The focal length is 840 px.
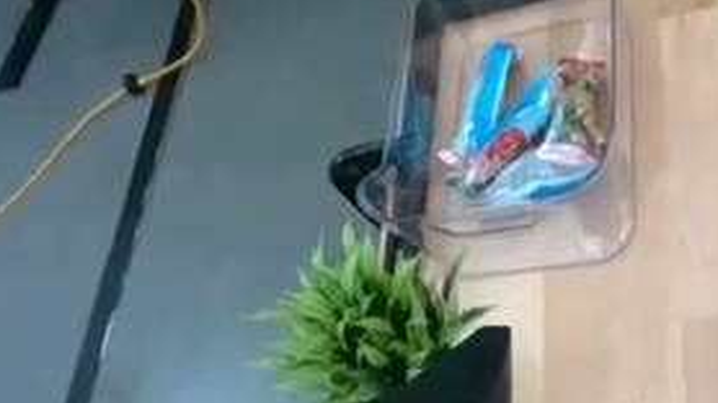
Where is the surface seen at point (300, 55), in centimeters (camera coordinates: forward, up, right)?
(229.3, 38.4, -14.2)

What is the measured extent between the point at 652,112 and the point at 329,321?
299 mm

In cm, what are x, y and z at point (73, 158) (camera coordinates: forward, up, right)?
(255.0, 11.7, -77.9)

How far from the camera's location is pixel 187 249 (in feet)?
6.896

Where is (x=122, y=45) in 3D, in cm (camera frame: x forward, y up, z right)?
(275.7, 47.6, -70.0)

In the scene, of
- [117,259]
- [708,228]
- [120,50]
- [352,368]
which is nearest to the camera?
[352,368]

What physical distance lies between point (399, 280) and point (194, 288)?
1.595m

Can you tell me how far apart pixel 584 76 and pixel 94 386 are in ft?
5.414

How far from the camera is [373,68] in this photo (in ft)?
6.955

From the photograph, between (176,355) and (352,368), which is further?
(176,355)

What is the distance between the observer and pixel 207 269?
6.667 feet

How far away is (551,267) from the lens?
57.8 centimetres

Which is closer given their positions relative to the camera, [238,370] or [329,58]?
[238,370]

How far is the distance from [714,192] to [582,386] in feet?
0.533

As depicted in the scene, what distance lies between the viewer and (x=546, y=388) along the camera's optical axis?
53.4cm

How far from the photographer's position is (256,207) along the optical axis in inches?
80.95

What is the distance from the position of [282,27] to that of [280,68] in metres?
0.163

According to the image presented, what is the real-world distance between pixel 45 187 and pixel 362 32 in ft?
3.308

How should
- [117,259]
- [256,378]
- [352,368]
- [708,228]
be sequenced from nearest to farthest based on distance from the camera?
[352,368], [708,228], [256,378], [117,259]

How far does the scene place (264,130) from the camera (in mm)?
2200

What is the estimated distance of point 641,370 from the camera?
0.506 metres

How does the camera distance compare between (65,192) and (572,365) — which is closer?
(572,365)

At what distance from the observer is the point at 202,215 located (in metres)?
2.141
